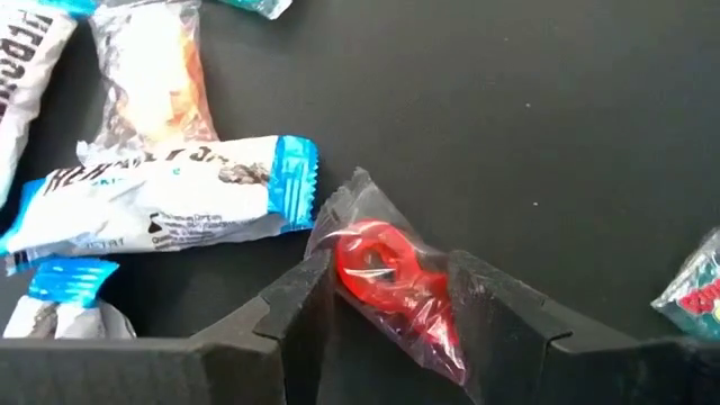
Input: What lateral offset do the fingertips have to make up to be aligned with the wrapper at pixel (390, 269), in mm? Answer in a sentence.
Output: It's 2 millimeters to the left.
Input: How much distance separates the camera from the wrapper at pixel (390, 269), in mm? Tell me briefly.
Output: 103 millimeters from the camera.
